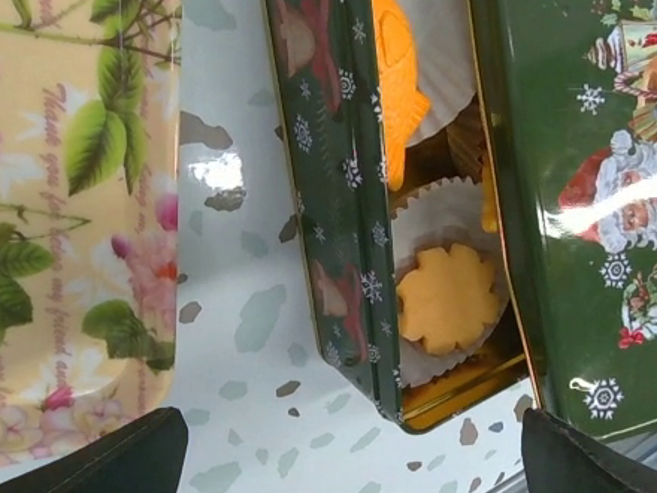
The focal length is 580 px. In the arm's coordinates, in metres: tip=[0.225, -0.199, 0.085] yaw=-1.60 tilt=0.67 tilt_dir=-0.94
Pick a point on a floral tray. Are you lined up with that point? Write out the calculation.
Floral tray: at (36, 63)
Where the gripper would land if lowered vertically: (242, 311)
Offset right in the image ≈ -0.047 m
Offset up in the image ≈ 0.081 m
Image right, in the arm's axes = (cos(yaw), sin(yaw)) = (cos(-1.60), sin(-1.60)) = (-0.029, -1.000)
Image up, in the arm's axes = (-sin(yaw), cos(yaw)) = (1.000, -0.029)
Move = offset right * image right + offset up * image up = -0.047 * (-0.029, -1.000) + 0.081 * (1.000, -0.029) = (0.082, 0.045) m
Goal = tip + move = (0.225, -0.199) + (0.082, 0.045) = (0.307, -0.154) m
Distance to move = sqrt(0.082^2 + 0.045^2) = 0.094 m
Lined up (within 0.02 m)? 0.094 >= 0.02, so no
